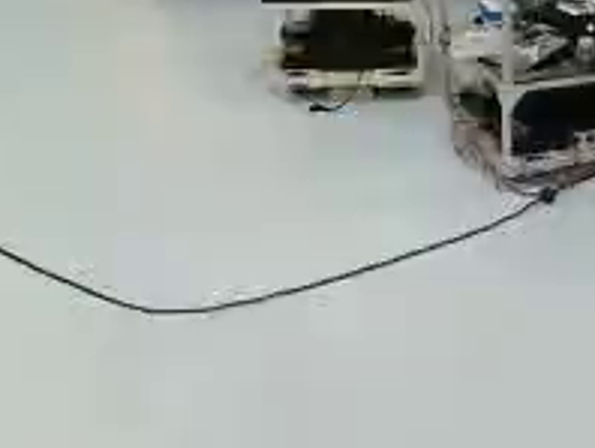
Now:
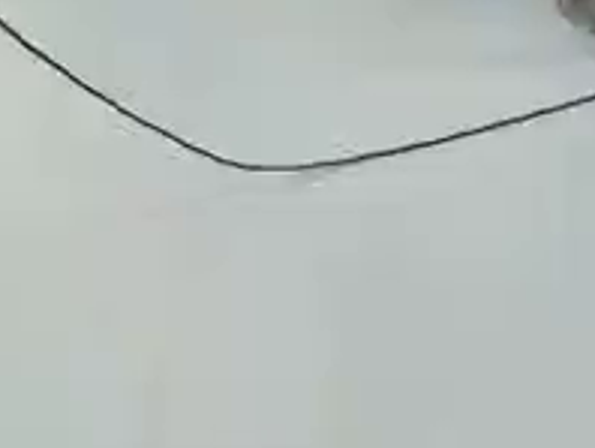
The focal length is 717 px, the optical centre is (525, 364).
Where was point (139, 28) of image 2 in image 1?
[52, 192]
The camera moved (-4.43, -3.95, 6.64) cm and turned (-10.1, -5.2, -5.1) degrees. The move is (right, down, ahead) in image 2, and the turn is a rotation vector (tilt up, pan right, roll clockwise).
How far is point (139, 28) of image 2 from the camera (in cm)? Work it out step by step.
Same point in image 1: (52, 192)
Lens distortion: small
Without the rotation = (52, 192) rotated by (10.1, 5.2, 5.1) degrees = (137, 24)
Disparity in y = 24 - 28 = -4 px, too small to triangulate
Estimated depth ~ 191.0 cm
